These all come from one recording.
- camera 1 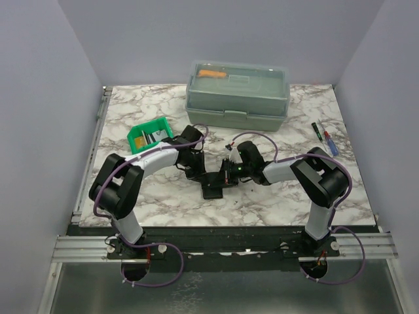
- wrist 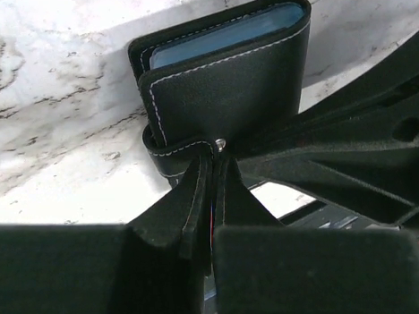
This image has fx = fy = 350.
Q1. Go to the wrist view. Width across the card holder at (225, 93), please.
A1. 6.9 centimeters

